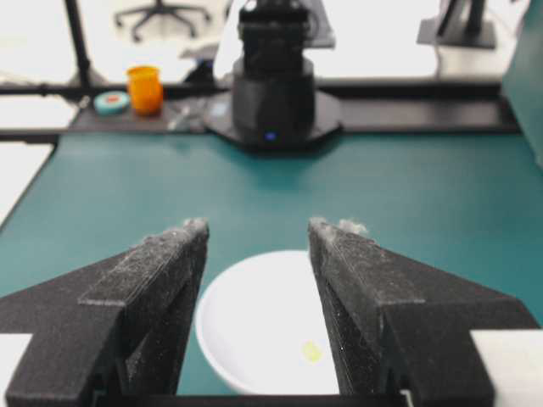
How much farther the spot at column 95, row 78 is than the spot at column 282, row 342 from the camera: 501 mm.
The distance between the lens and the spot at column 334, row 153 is 767 mm.
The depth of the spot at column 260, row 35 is 696 mm.
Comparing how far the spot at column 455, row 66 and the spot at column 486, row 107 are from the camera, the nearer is the spot at column 486, row 107.
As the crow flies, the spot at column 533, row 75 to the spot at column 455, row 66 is 317 mm.
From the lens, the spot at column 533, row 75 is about 739 mm away.
